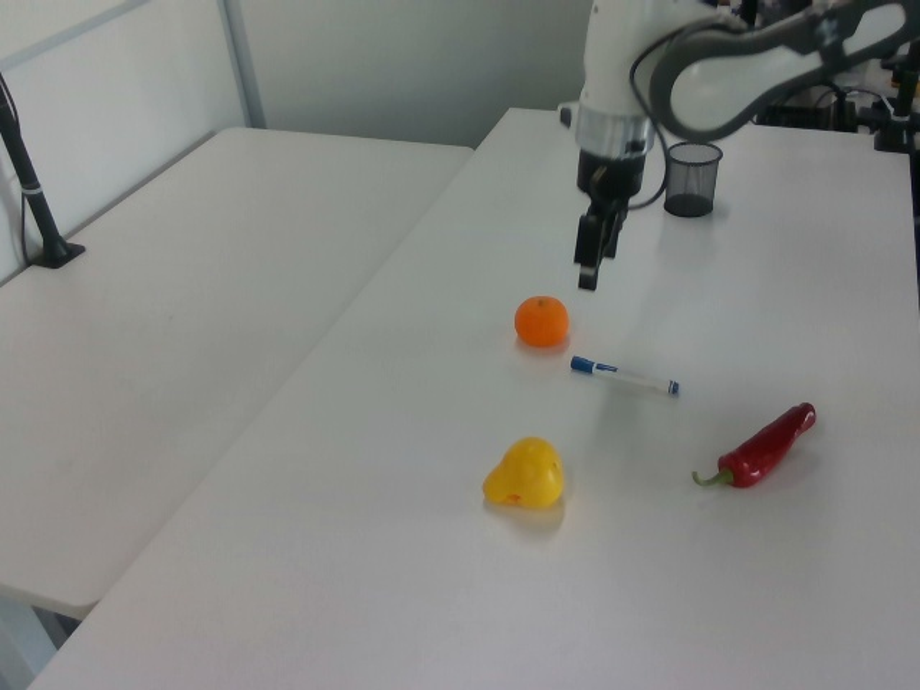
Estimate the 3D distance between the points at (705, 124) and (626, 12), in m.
0.147
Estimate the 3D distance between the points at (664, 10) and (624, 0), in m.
0.043
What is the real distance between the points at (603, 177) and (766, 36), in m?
0.238
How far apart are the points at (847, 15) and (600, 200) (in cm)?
31.3
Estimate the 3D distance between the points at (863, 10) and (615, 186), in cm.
30.1
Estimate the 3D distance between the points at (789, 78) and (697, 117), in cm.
8.6
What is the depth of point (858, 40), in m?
0.771
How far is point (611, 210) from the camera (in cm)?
101.1
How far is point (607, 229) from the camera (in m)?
1.016
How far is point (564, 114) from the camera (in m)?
1.016
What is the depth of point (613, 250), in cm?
110.6
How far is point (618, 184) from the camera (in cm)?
97.5
